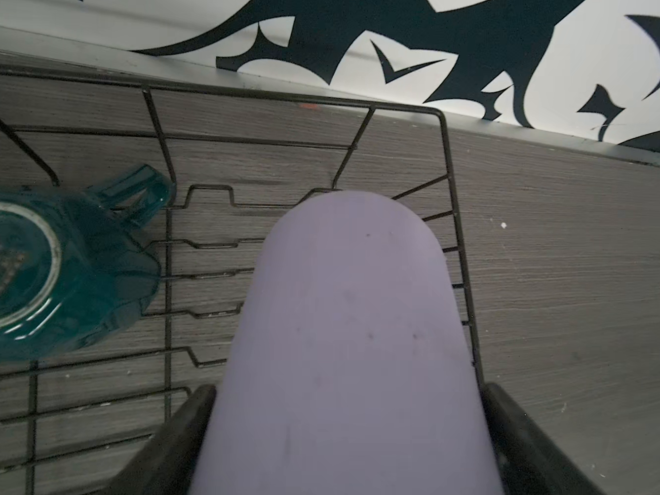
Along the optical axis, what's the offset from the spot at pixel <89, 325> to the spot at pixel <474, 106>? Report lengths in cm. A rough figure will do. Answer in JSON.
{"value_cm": 26}
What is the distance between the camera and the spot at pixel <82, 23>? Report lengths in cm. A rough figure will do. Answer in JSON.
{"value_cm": 28}
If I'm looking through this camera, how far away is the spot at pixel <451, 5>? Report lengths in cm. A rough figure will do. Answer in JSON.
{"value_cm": 27}
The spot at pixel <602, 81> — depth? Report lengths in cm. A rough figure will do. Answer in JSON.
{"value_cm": 38}
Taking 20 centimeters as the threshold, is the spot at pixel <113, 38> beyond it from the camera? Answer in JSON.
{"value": true}
